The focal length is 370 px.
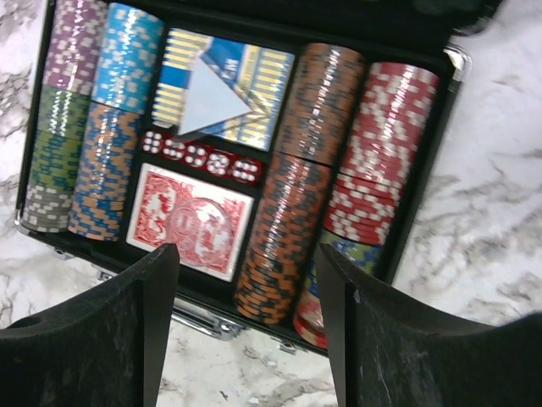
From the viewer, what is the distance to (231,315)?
0.257m

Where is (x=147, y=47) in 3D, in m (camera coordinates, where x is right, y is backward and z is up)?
(-0.086, -0.253, 0.108)

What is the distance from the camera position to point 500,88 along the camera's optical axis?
0.237 metres

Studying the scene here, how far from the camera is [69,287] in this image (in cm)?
33.4

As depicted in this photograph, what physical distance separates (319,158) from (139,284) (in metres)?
0.150

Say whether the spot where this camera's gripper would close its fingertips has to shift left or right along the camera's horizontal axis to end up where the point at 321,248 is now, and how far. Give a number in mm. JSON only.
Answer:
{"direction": "right", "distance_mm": 28}

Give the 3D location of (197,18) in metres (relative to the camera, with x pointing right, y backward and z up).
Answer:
(-0.049, -0.241, 0.122)

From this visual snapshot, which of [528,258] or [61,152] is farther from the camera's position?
[61,152]

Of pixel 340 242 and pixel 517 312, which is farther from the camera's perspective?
pixel 517 312

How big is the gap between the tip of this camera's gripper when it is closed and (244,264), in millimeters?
103

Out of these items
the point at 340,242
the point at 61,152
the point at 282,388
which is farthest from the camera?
the point at 282,388

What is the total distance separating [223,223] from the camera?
262 millimetres

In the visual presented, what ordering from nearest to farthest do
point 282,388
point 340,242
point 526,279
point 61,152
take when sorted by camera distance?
point 340,242, point 526,279, point 61,152, point 282,388

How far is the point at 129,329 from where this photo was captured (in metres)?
0.090

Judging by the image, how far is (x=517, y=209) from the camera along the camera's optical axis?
0.790 feet

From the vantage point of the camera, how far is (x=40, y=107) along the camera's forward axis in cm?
28.2

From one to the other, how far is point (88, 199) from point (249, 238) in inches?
4.77

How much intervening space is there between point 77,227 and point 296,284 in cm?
16.7

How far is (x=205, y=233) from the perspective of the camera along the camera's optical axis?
26.6 centimetres

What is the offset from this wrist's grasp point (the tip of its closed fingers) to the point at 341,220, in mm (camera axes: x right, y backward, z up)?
(52, -74, 10)

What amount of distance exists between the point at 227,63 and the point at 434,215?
175 mm

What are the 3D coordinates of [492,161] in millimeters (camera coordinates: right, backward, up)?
(144, -241, 27)

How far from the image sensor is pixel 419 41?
209 mm

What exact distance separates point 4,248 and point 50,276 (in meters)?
0.059

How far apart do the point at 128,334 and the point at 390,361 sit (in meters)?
0.062

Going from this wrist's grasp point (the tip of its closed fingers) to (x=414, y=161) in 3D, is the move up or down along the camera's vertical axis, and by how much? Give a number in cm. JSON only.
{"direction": "up", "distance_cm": 4.5}

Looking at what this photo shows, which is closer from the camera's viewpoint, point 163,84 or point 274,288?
point 274,288
